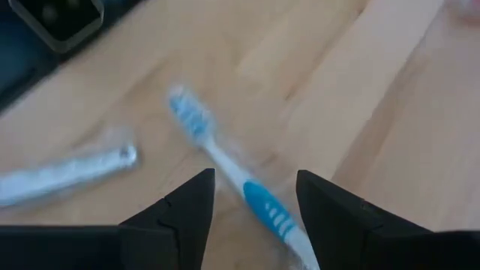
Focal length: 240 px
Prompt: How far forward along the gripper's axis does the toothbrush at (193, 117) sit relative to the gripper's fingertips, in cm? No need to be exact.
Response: Approximately 5 centimetres.

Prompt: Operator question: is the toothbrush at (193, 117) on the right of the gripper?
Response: no

